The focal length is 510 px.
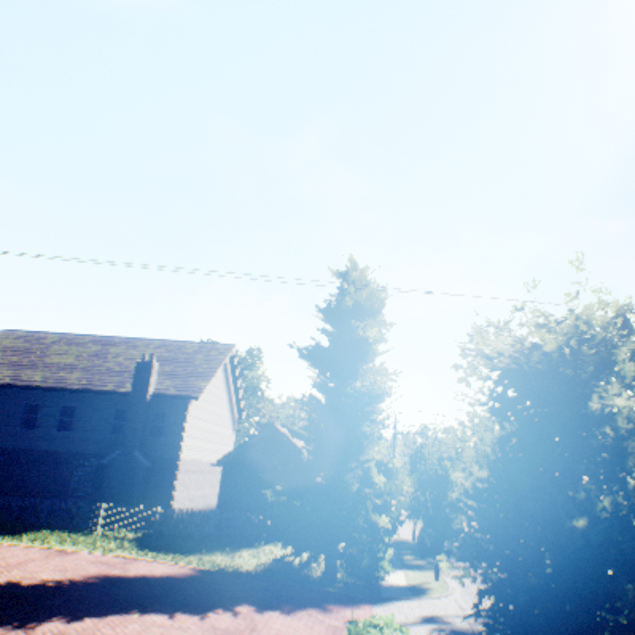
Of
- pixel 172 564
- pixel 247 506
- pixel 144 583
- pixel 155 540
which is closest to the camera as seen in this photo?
pixel 144 583

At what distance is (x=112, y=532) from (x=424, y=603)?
15.5 metres

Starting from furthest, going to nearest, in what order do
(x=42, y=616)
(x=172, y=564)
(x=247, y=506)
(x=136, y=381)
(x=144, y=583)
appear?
(x=136, y=381)
(x=247, y=506)
(x=172, y=564)
(x=144, y=583)
(x=42, y=616)

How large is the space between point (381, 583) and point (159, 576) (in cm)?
946

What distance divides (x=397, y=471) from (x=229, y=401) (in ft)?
60.6

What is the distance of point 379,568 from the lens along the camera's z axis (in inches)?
867

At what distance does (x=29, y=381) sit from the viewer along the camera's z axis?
3146cm

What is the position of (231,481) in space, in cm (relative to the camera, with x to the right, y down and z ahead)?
(-447, 909, 2832)

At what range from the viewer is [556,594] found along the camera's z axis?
5.59 meters

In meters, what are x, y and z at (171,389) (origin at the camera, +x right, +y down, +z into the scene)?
(-8.08, 4.27, 30.47)

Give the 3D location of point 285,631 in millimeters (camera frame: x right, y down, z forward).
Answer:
(-833, 9032, 14393)

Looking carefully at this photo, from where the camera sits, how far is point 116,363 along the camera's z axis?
33.5 metres

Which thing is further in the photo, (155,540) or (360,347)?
(155,540)

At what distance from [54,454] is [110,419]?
334 centimetres

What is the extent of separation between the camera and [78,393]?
30834 mm

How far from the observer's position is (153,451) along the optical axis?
29341 mm

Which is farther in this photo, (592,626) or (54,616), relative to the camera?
(54,616)

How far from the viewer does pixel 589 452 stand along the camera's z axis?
6.33 metres

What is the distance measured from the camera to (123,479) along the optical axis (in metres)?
28.5

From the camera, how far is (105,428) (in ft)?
98.5

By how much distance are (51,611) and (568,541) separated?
13.4 m

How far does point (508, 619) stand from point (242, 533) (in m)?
20.6
